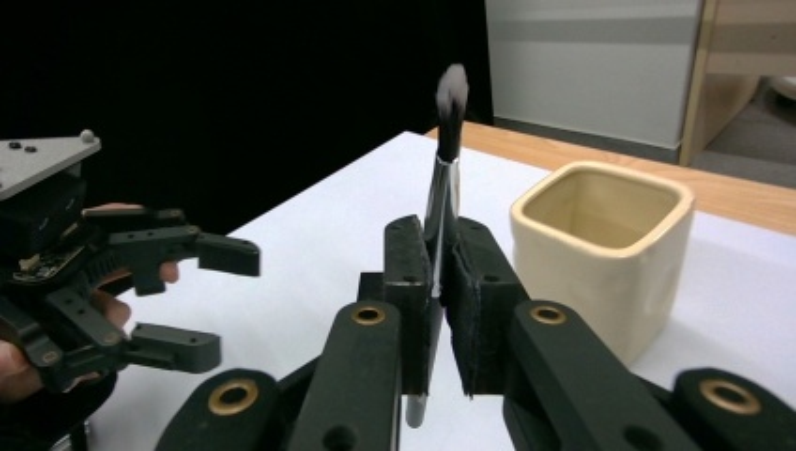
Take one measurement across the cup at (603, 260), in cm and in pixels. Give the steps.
True size ≈ 9.9 cm
Endpoints: (513, 237), (678, 280)
Apparent size = √((678 - 513)² + (280 - 237)²) = 171 px
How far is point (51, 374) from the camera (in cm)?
17.7
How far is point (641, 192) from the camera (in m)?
0.250
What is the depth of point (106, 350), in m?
0.185
